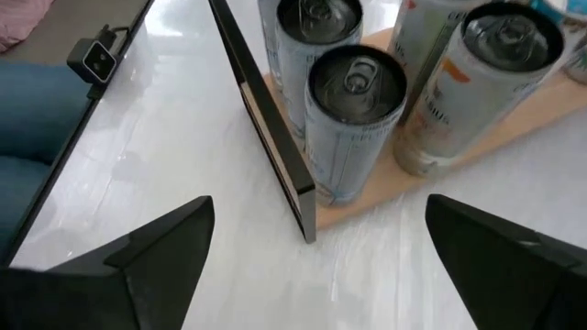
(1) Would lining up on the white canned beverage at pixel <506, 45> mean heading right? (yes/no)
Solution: Yes.
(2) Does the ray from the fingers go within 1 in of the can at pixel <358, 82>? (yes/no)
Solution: No.
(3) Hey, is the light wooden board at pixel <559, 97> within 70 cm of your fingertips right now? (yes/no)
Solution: Yes.
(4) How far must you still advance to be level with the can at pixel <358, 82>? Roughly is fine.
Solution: 0.07 m.
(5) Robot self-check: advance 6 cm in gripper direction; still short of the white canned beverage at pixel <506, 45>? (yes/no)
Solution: Yes.
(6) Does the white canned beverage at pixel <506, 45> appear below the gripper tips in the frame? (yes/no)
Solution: No.
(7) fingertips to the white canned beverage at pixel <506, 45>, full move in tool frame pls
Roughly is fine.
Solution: Right by 0.11 m, up by 0.06 m, forward by 0.09 m.
